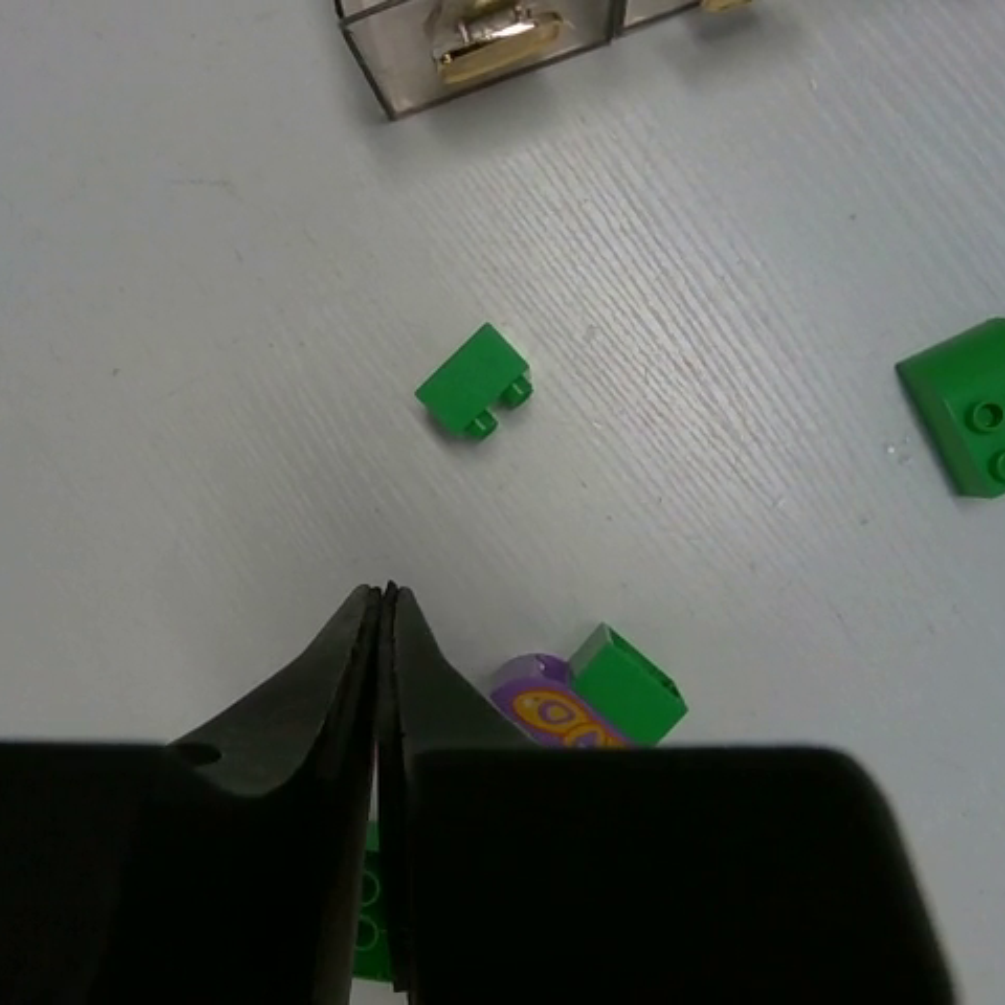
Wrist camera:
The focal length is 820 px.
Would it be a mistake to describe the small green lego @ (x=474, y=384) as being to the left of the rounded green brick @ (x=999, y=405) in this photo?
No
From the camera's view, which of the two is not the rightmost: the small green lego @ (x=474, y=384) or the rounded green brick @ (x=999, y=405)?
The small green lego
